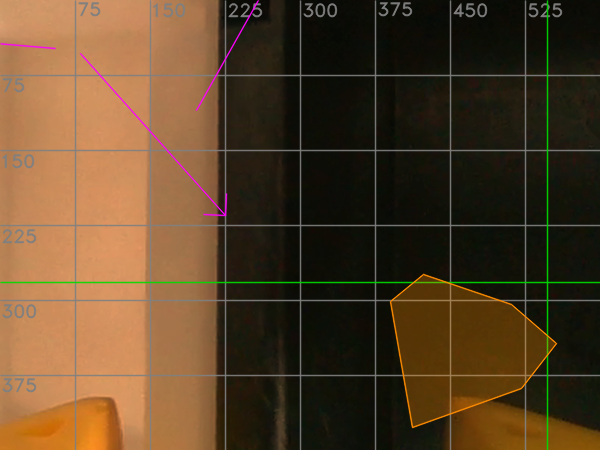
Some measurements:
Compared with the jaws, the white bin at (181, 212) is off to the left.
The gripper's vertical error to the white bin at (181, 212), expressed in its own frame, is 4 cm up.
